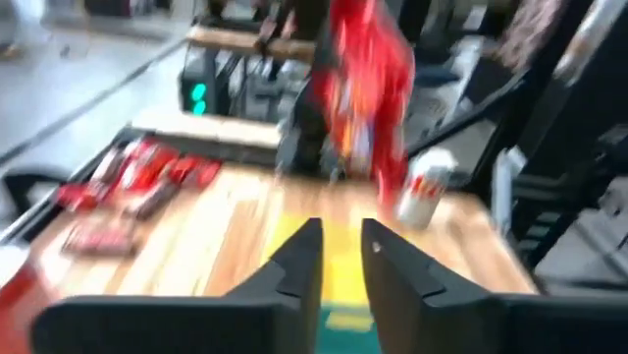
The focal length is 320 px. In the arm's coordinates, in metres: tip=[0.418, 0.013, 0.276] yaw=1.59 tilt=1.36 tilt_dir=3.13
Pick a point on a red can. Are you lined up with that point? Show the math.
Red can: at (25, 295)
Spot straight below the gripper: below the image
Offset right in the image ≈ -0.233 m
Offset up in the image ≈ 0.087 m
Image right, in the arm's axes = (cos(yaw), sin(yaw)) = (cos(1.59), sin(1.59)) = (-0.019, 1.000)
Image up, in the arm's axes = (-sin(yaw), cos(yaw)) = (-1.000, -0.019)
Move = offset right × image right + offset up × image up = -0.233 × (-0.019, 1.000) + 0.087 × (-1.000, -0.019) = (-0.083, -0.235) m
Goal = tip + move = (0.418, 0.013) + (-0.083, -0.235) = (0.335, -0.222) m
Distance to move = √((-0.083)² + (-0.235)²) = 0.249 m
Lined up (within 0.02 m)? 0.249 ≥ 0.02, so no
